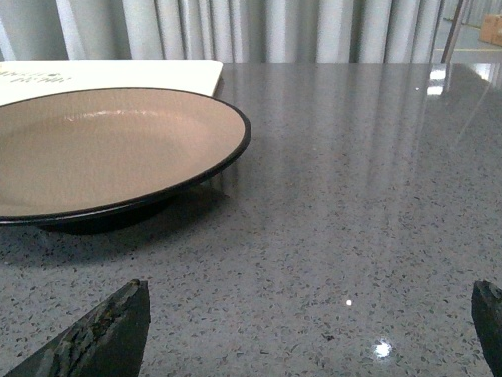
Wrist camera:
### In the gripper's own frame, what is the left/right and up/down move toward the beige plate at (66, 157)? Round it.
17 cm left, then 6 cm down

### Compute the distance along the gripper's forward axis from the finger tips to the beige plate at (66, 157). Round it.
Roughly 22 cm

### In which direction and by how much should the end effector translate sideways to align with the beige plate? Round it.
17 cm left

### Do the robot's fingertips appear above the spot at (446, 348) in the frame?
Yes

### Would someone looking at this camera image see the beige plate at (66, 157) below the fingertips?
No

